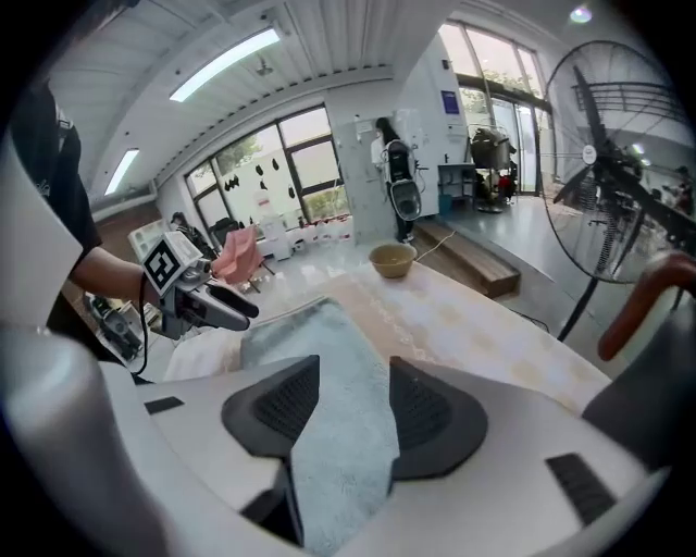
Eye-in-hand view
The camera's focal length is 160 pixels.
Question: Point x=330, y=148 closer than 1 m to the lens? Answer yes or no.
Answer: no

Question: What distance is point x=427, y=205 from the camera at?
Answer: 2.43 m

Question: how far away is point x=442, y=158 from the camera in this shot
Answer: 2.29 m

